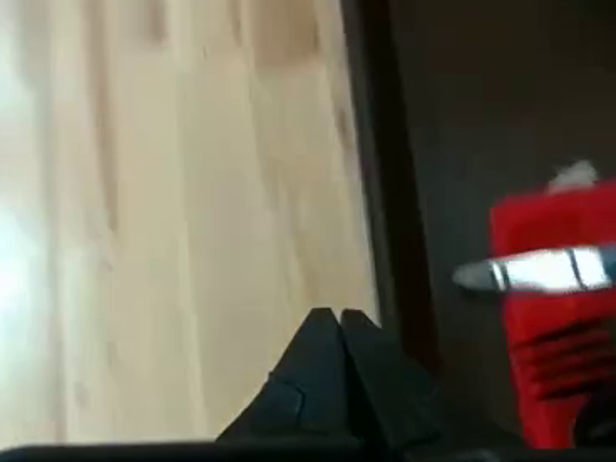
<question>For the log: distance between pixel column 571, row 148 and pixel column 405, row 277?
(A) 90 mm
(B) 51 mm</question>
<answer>(A)</answer>
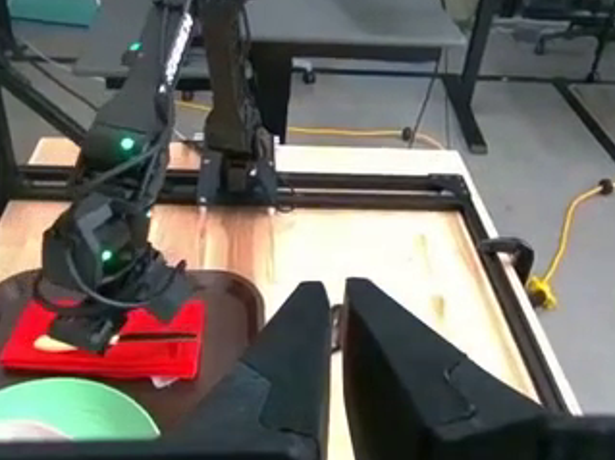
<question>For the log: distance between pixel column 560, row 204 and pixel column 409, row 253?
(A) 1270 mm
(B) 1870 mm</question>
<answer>(B)</answer>
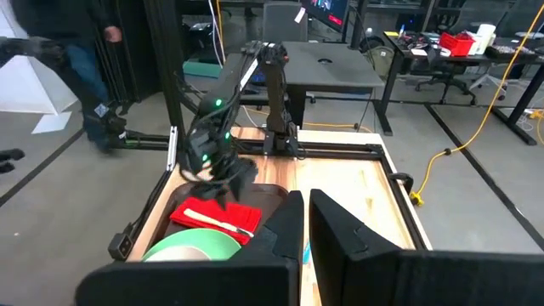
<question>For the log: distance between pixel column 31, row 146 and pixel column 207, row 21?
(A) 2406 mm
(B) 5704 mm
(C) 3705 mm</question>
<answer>(A)</answer>
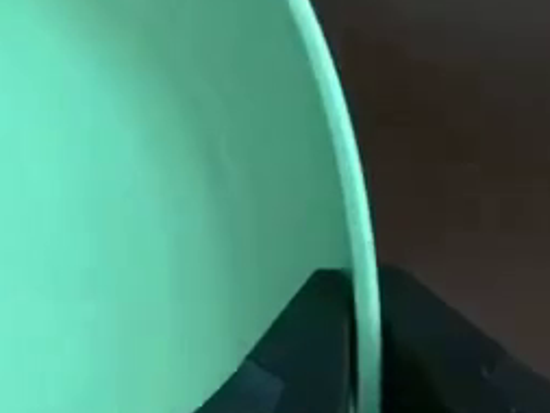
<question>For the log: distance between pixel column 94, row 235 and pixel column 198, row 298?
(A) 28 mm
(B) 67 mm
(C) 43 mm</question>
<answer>(A)</answer>
